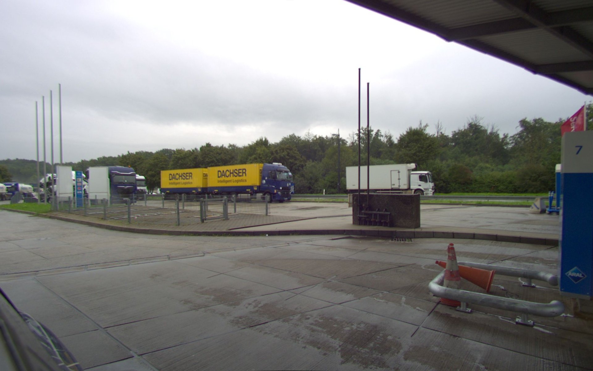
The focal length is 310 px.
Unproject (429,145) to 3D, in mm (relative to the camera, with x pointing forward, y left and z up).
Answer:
(42445, -18950, 5202)

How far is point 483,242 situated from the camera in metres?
7.84

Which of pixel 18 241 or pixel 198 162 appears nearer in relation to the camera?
pixel 18 241

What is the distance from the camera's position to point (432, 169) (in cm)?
4057

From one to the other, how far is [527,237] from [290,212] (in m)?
12.8

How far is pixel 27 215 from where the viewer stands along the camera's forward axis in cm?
2041

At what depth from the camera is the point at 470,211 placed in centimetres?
1812

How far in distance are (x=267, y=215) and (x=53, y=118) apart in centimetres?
2430

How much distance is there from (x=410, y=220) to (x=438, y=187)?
114 ft

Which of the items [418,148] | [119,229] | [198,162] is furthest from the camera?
[198,162]

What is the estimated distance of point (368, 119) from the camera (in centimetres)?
1021

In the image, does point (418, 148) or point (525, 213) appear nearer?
point (525, 213)

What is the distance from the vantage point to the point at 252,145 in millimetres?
57567

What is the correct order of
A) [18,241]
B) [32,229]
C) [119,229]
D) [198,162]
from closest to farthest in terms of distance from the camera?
1. [18,241]
2. [119,229]
3. [32,229]
4. [198,162]

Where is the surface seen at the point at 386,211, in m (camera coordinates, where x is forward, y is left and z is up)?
(9.97, -3.07, -0.83)

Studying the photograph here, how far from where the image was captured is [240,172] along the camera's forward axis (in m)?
33.0

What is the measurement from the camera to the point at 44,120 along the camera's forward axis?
28.3 m

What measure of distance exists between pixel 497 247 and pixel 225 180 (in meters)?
29.7

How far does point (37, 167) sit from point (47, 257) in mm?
30127

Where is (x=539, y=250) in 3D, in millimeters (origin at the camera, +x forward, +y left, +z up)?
(6826, -5477, -1431)

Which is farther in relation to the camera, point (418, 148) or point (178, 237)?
point (418, 148)

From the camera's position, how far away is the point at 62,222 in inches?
613

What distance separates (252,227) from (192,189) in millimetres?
28645
